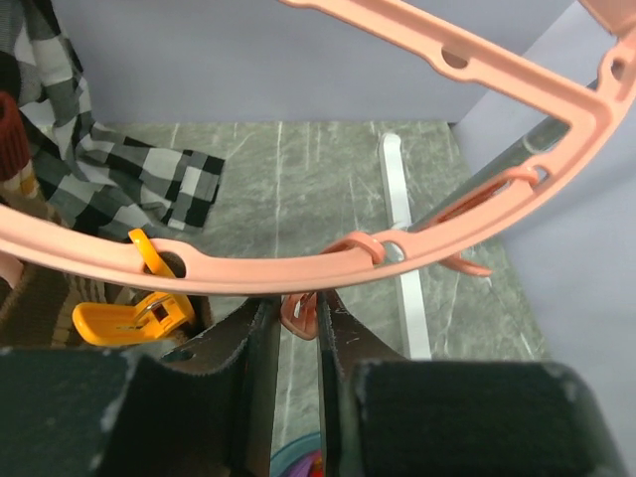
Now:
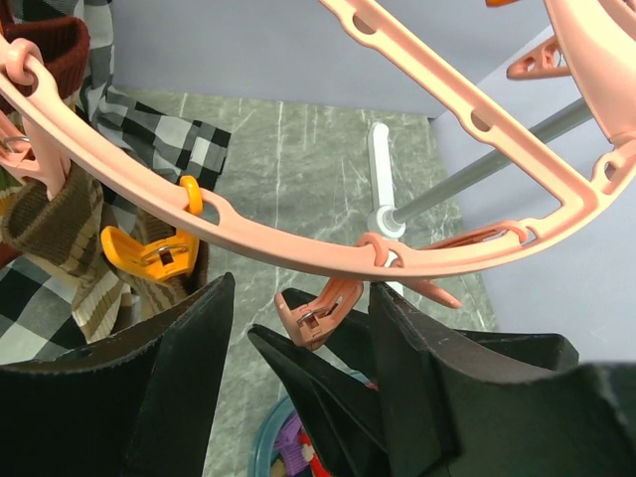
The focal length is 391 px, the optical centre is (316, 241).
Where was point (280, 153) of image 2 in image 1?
[280, 175]
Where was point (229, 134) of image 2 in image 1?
[222, 161]
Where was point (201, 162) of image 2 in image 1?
[191, 192]
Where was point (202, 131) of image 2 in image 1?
[193, 160]
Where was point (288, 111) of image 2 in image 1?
[288, 131]
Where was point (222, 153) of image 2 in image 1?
[214, 181]
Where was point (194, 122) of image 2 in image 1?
[184, 152]
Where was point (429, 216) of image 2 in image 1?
hidden
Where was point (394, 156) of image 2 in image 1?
[410, 167]
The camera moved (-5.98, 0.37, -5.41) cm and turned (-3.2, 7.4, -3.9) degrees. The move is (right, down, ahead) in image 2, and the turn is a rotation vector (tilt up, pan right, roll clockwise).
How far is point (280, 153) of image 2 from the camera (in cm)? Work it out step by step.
Same point in image 1: (280, 175)
Lens distortion: small
Without the rotation = (280, 175) rotated by (3.2, -7.4, 3.9) degrees = (233, 147)
Parallax in x = 233 - 280 = -47 px
Pixels from centre = 233 - 316 = -83 px
Depth = (focal length × move right - pixels from centre × move ahead) / parallax = (391 × (-5.98) - (-83) × (-5.41)) / (-47) = (-2338.18 - 449.03) / (-47) = -2787.21 / (-47) = 59.3 cm
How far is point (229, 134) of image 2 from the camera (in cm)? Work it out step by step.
Same point in image 1: (222, 161)
Lens distortion: small
Without the rotation = (222, 161) rotated by (3.2, -7.4, 3.9) degrees = (172, 126)
Parallax in x = 172 - 229 = -57 px
Pixels from centre = 172 - 316 = -144 px
Depth = (focal length × move right - pixels from centre × move ahead) / parallax = (391 × (-5.98) - (-144) × (-5.41)) / (-57) = (-2338.18 - 779.04) / (-57) = -3117.22 / (-57) = 54.7 cm
